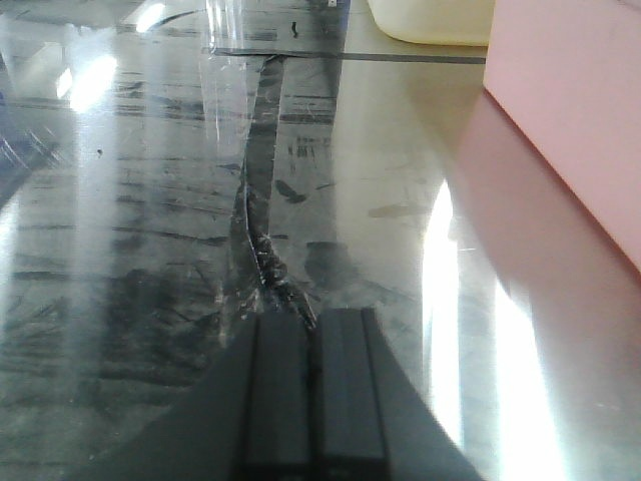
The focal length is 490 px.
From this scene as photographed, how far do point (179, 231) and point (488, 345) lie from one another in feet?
0.417

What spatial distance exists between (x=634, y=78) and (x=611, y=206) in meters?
0.053

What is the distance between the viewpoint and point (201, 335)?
0.541 feet

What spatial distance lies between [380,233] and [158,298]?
0.095m

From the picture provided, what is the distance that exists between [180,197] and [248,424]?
6.71 inches

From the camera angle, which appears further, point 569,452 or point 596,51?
point 596,51

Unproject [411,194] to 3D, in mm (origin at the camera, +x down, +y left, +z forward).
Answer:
(-12, -49, 240)

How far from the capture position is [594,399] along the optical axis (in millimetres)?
152

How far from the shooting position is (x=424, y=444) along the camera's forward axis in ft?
0.220

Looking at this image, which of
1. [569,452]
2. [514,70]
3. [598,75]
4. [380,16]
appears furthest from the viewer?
[380,16]

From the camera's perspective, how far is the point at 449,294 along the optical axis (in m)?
0.185

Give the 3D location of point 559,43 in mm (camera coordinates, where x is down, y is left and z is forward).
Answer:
(-89, -127, 253)

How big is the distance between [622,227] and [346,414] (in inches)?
7.30

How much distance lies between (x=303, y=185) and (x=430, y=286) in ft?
0.276

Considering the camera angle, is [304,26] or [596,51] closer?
[596,51]

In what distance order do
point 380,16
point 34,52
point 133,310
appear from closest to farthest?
point 133,310 → point 34,52 → point 380,16

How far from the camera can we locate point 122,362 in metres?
0.155

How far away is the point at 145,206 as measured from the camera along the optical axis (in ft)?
0.730

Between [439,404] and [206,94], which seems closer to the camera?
[439,404]

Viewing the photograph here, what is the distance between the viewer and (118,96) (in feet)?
1.050

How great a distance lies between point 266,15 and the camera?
49.8 centimetres

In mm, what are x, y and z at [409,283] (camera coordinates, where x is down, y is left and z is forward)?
(25, -38, 189)

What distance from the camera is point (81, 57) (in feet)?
1.233
